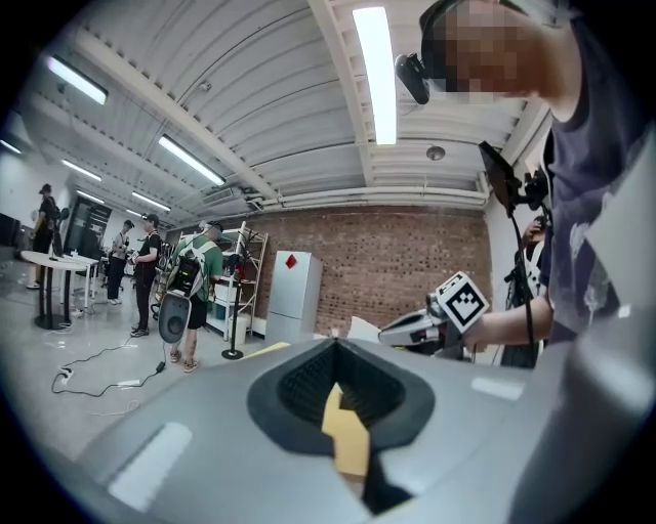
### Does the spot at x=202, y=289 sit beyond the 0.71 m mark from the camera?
yes

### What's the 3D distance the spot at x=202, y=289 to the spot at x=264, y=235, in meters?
1.822 m

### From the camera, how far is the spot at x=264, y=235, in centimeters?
283.9 cm

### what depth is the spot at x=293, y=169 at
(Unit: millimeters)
2246 mm

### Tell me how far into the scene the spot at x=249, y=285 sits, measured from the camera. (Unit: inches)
108.5 in

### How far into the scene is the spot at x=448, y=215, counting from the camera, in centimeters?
198.6 cm

